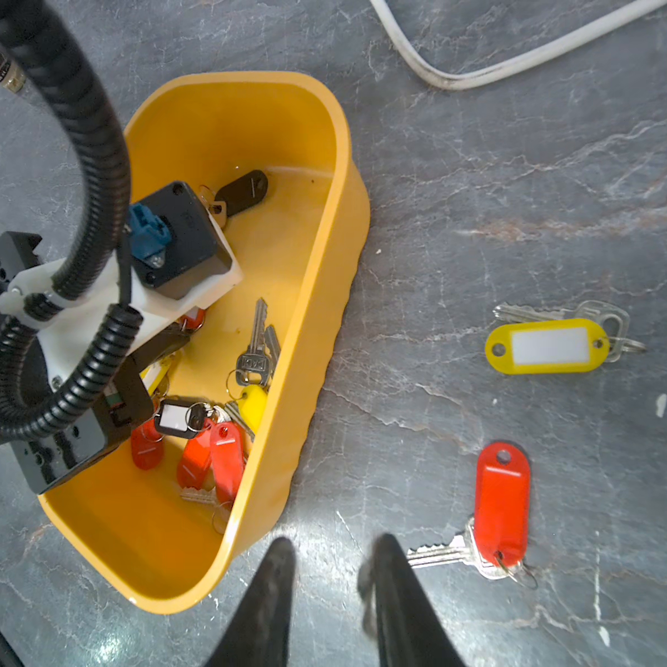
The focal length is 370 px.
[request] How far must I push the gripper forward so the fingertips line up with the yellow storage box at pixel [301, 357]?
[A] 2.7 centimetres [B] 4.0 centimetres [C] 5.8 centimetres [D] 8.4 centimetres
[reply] [D]
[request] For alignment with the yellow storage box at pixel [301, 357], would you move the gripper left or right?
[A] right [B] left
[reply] [B]
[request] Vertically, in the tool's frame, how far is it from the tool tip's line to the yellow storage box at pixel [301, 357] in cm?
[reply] 0.2 centimetres up.
